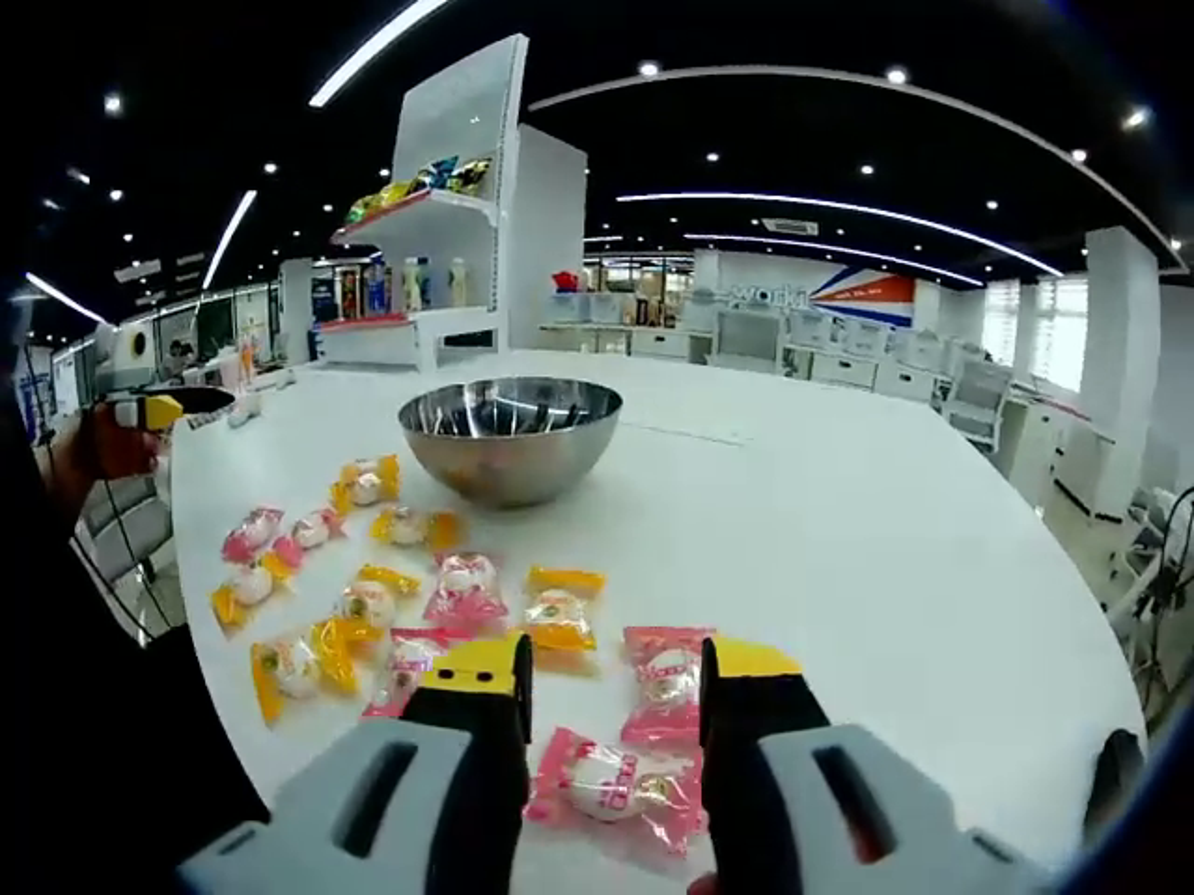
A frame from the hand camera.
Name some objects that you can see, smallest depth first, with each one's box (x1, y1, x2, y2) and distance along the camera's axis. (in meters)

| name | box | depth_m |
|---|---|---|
| colorful snack bag | [364, 628, 470, 718] | 0.161 |
| colorful snack bag | [621, 626, 715, 746] | 0.174 |
| colorful snack bag | [340, 565, 422, 630] | 0.192 |
| colorful snack bag | [524, 565, 604, 651] | 0.200 |
| colorful snack bag | [423, 552, 509, 630] | 0.211 |
| colorful snack bag | [272, 507, 345, 569] | 0.253 |
| silver metal bowl | [399, 377, 623, 507] | 0.253 |
| colorful snack bag | [369, 507, 463, 552] | 0.267 |
| colorful snack bag | [330, 455, 399, 516] | 0.323 |
| bottle | [403, 257, 422, 313] | 0.982 |
| white display shelf | [332, 190, 496, 254] | 1.008 |
| bottle | [450, 257, 468, 308] | 1.136 |
| white office chair | [789, 308, 832, 349] | 2.037 |
| white cabinet | [810, 354, 877, 390] | 2.061 |
| white office chair | [709, 308, 785, 375] | 2.196 |

